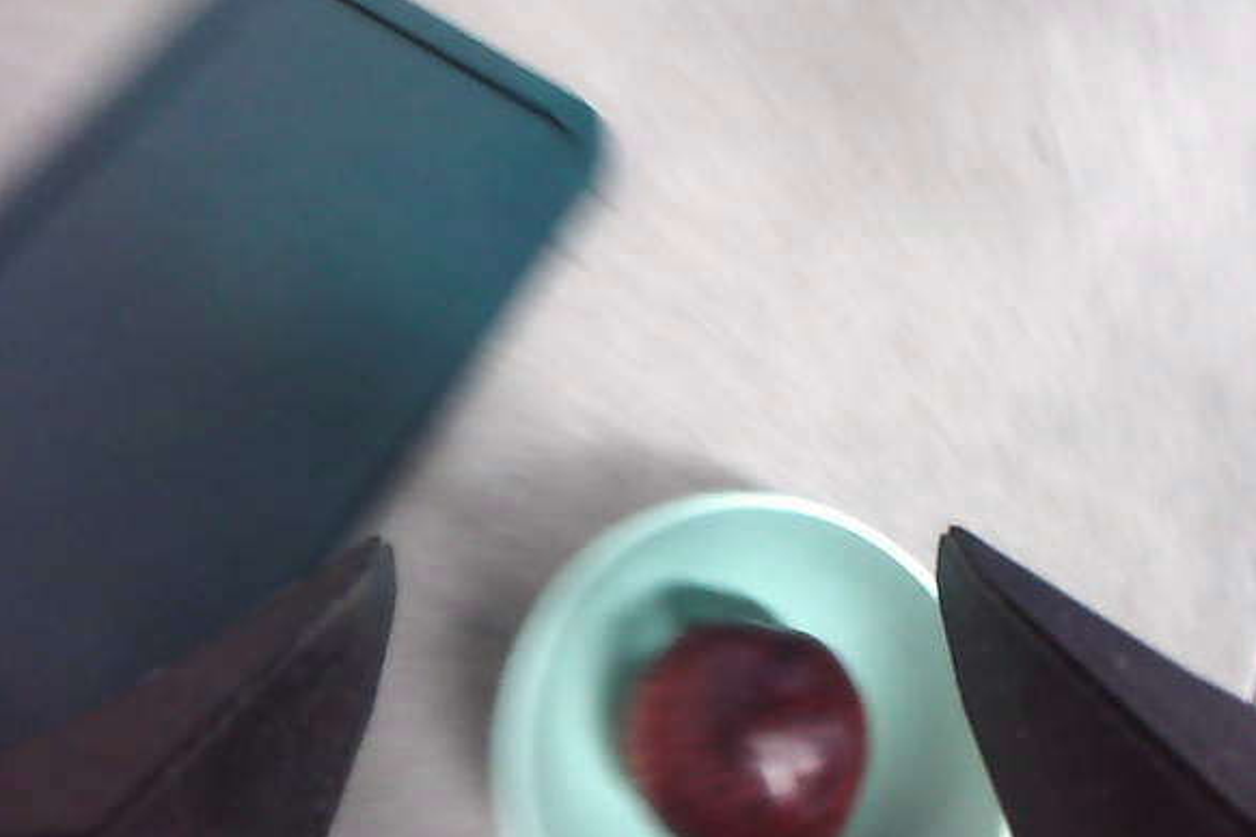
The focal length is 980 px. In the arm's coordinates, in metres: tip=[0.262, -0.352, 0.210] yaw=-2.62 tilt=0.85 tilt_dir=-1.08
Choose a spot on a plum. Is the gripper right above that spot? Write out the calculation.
Plum: pixel (745, 736)
Spot straight below the gripper: (660, 702)
Gap right in the picture ≈ 0.020 m
Gap up in the picture ≈ -0.009 m
Picture right, in the arm's axes = (cos(yaw), sin(yaw)) = (cos(-2.62), sin(-2.62)) = (-0.867, -0.498)
Picture up, in the arm's axes = (-sin(yaw), cos(yaw)) = (0.498, -0.867)
Move = gap right × picture right + gap up × picture up = 0.020 × (-0.867, -0.498) + (-0.009) × (0.498, -0.867) = (-0.022, -0.002) m
New position = tip + move = (0.262, -0.352) + (-0.022, -0.002) = (0.240, -0.354) m
Distance to move = √((-0.022)² + (-0.002)²) = 0.022 m
Lined up (within 0.02 m)? 0.022 ≥ 0.02, so no
